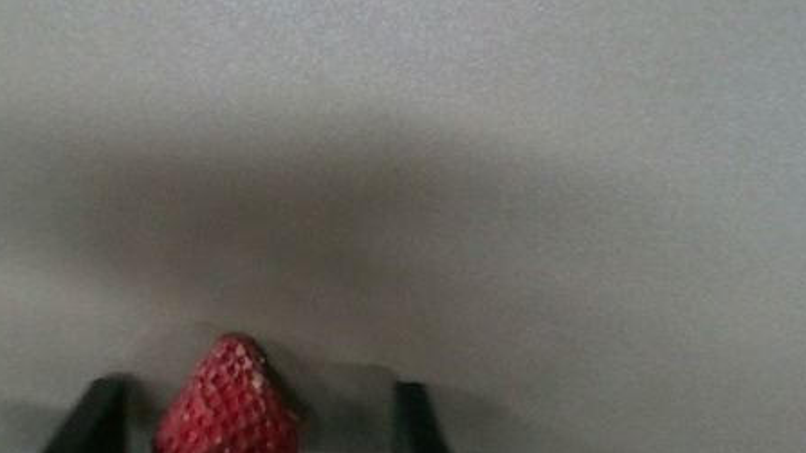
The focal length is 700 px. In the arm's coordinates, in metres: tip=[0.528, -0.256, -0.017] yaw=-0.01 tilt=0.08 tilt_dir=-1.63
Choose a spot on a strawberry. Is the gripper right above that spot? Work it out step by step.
Strawberry: pixel (226, 444)
Spot straight below the gripper: (257, 414)
Offset right in the image ≈ -0.003 m
Offset up in the image ≈ 0.012 m (measured parallel to the ground, though from here the point appears below the landing spot)
Image right, in the arm's axes = (cos(yaw), sin(yaw)) = (cos(-0.01), sin(-0.01)) = (1.000, -0.010)
Image up, in the arm's axes = (-sin(yaw), cos(yaw)) = (0.010, 1.000)
Move = offset right × image right + offset up × image up = -0.003 × (1.000, -0.010) + 0.012 × (0.010, 1.000) = (-0.003, 0.012) m
Target = tip + move = (0.528, -0.256) + (-0.003, 0.012) = (0.525, -0.244) m
Length of the move = √((-0.003)² + 0.012²) = 0.012 m
Lined up (within 0.02 m)? 0.012 < 0.02, so yes
